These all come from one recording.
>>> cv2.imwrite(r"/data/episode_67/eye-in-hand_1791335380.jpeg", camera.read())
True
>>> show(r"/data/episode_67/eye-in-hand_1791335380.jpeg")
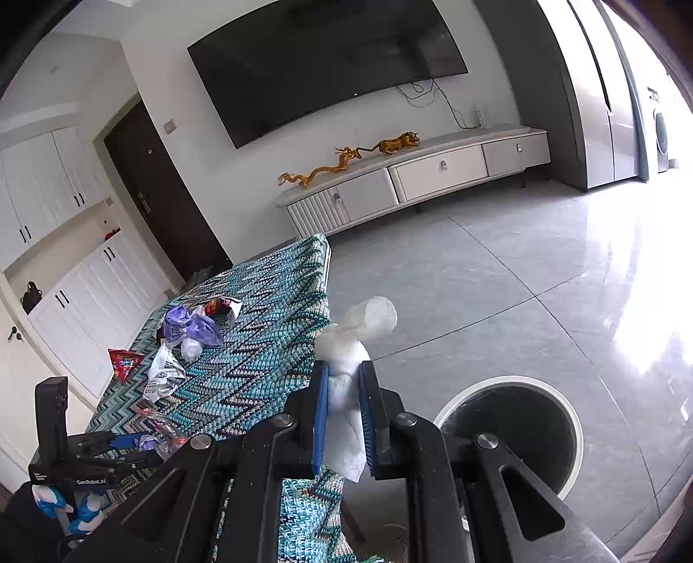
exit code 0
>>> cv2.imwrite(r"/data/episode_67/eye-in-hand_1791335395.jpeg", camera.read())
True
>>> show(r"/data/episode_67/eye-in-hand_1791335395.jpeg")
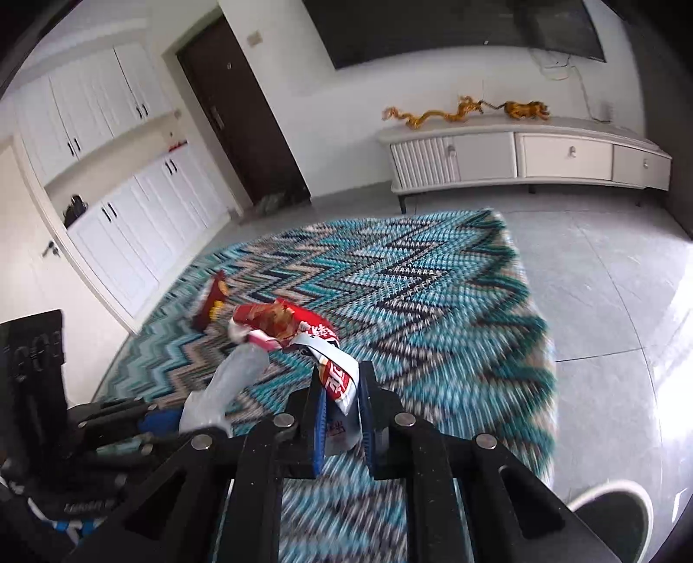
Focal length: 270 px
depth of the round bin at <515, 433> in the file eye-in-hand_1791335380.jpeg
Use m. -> 0.37 m
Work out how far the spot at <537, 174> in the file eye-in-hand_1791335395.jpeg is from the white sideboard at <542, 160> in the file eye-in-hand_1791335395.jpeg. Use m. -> 0.08 m
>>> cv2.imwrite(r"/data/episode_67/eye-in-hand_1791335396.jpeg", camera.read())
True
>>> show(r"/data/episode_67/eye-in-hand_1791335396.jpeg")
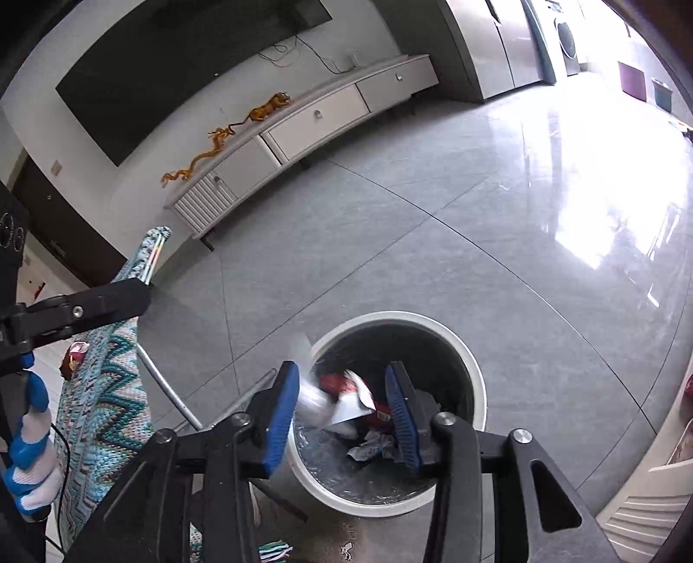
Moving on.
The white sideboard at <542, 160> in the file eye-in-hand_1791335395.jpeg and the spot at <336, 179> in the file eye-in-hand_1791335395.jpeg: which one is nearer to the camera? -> the white sideboard at <542, 160> in the file eye-in-hand_1791335395.jpeg
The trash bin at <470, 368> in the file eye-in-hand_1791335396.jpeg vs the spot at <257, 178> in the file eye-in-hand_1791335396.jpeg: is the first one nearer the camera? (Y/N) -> Y
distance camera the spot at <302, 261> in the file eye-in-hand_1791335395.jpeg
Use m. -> 0.33 m
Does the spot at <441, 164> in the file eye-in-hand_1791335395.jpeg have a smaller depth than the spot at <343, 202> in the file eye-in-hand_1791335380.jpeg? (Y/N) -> Y
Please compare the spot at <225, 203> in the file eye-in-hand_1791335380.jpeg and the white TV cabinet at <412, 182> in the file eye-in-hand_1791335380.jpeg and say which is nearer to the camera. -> the white TV cabinet at <412, 182> in the file eye-in-hand_1791335380.jpeg
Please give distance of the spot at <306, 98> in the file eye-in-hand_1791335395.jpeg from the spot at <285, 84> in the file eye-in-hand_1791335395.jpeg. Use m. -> 0.16 m
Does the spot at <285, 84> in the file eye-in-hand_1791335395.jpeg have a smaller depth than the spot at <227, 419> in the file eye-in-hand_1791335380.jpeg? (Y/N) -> N
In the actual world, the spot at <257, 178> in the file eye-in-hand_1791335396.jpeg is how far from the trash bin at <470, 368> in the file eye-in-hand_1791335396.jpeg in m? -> 1.39 m
